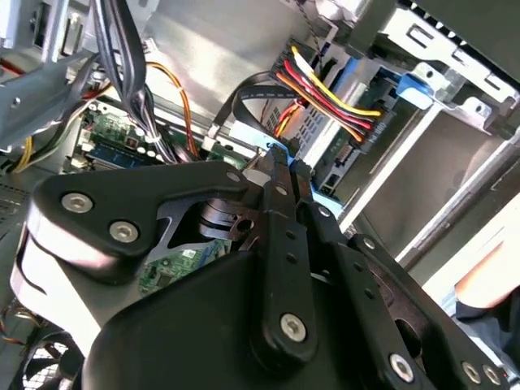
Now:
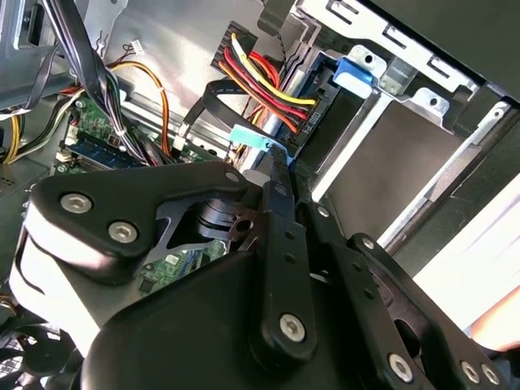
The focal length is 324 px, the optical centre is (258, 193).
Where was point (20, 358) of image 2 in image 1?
[55, 366]
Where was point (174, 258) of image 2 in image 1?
[191, 252]
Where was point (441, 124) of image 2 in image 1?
[482, 127]
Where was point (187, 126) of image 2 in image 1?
[217, 128]
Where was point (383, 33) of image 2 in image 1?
[452, 55]
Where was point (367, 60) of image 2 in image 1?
[428, 75]
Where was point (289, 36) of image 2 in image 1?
[305, 33]
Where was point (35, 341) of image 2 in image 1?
[66, 348]
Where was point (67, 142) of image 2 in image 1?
[84, 148]
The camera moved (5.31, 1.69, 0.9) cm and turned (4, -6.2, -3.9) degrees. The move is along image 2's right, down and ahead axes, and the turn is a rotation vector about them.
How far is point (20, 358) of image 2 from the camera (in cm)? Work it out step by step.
In image 1: (55, 366)
Lens distortion: small
Corrected for the turn = (55, 366) rotated by (-4, 6.2, 3.9) degrees = (83, 371)
Shift in x = 83 - 20 = 63 px
Pixels from centre = 83 - 258 = -175 px
Depth = (focal length * move right - pixels from centre * move ahead) / shift = (324 * 5.31 - (-175) * 0.9) / 63 = (1720.44 - (-157.5)) / 63 = 1877.94 / 63 = 29.8 cm
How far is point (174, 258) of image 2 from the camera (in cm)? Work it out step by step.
In image 1: (191, 252)
Lens distortion: small
Corrected for the turn = (191, 252) rotated by (-4, 6.2, 3.9) degrees = (222, 271)
Shift in x = 222 - 174 = 48 px
Pixels from centre = 222 - 258 = -36 px
Depth = (focal length * move right - pixels from centre * move ahead) / shift = (324 * 5.31 - (-36) * 0.9) / 48 = (1720.44 - (-32.4)) / 48 = 1752.84 / 48 = 36.5 cm
